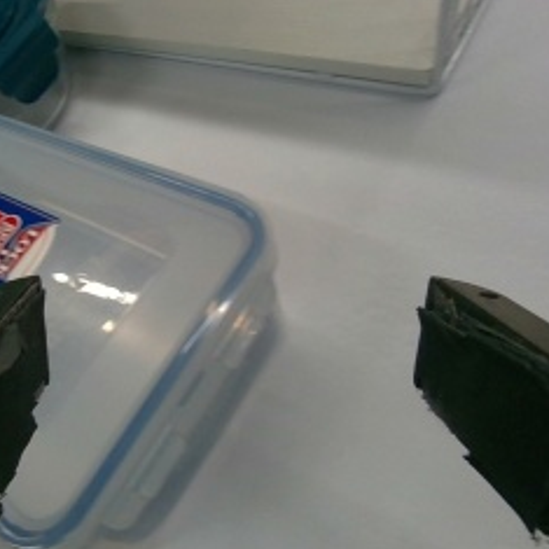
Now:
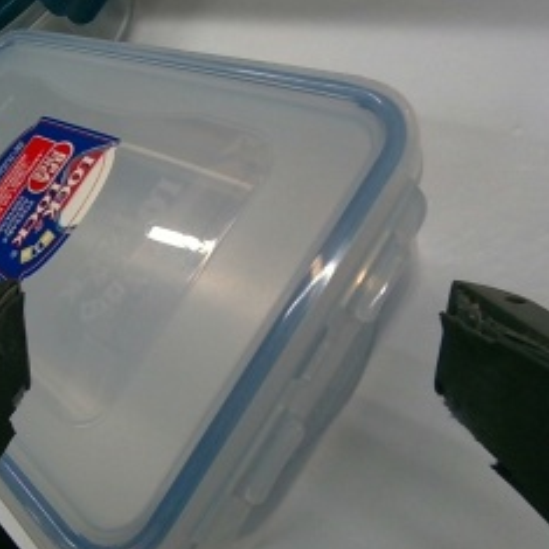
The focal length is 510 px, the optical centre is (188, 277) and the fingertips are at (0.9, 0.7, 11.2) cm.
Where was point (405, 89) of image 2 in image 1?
[273, 198]
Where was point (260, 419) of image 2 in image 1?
[152, 435]
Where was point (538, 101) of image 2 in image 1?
[373, 209]
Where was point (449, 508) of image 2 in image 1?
[296, 515]
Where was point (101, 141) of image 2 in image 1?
[44, 218]
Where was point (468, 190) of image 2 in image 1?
[321, 271]
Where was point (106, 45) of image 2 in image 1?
[52, 139]
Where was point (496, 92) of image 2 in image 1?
[345, 198]
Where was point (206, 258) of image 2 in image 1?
[127, 311]
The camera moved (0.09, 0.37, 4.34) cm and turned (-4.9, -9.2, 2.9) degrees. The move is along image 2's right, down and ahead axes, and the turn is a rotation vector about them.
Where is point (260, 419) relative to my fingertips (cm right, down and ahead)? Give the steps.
Match in image 1: (152, 435)
Lens distortion: small
Without the rotation = (152, 435) rotated by (4.9, 9.2, -2.9) degrees = (241, 388)
Parallax in y = 388 - 419 = -31 px
Pixels from centre = 388 - 277 = 111 px
Depth = (focal length × move down - pixels from centre × move ahead) / parallax = (510 × 0.37 - 111 × 4.34) / (-31) = (188.7 - 481.74) / (-31) = -293.04 / (-31) = 9.5 cm
Right of the camera = (x - centre x) × depth / focal length = (260 - 188) × 9.5 / 510 = 1.3 cm
Down from the camera = (y - centre y) × depth / focal length = (419 - 277) × 9.5 / 510 = 2.6 cm
Offset = (right, down, depth) - fingertips = (1.3, 2.6, 9.5) - (0.9, 0.7, 11.2) = (0.4, 1.9, -1.7) cm
If I closed now, would that point be between the fingertips? maybe
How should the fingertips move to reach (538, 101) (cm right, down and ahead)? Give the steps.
Match in image 1: (373, 209)
Lens distortion: small
Without the rotation = (373, 209) rotated by (4.9, 9.2, -2.9) degrees = (471, 144)
Parallax in x = 471 - 538 = -67 px
Pixels from centre = 471 - 188 = 283 px
Depth = (focal length × move right - pixels from centre × move ahead) / parallax = (510 × 0.09 - 283 × 4.34) / (-67) = (45.9 - 1228.22) / (-67) = -1182.32 / (-67) = 17.6 cm
Right of the camera = (x - centre x) × depth / focal length = (538 - 188) × 17.6 / 510 = 12.1 cm
Down from the camera = (y - centre y) × depth / focal length = (101 - 277) × 17.6 / 510 = -6.1 cm
Offset = (right, down, depth) - fingertips = (12.1, -6.1, 17.6) - (0.9, 0.7, 11.2) = (11.2, -6.8, 6.4) cm
If I closed now, would that point be between the fingertips? no
